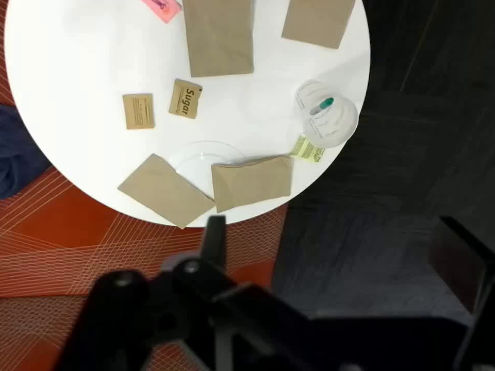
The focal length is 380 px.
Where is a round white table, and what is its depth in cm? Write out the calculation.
Position in the image: (87, 77)
Edge pixels: (20, 114), (359, 114)
Size in pixels = 359 - 20 = 339 px
Actual size ≈ 56.6 cm
Distance from the camera = focal length × actual size / size in pixels = 380 × 56.6 / 339 = 63.4 cm
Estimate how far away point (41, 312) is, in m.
1.199
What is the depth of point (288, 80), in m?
0.671
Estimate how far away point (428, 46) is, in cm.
146.4
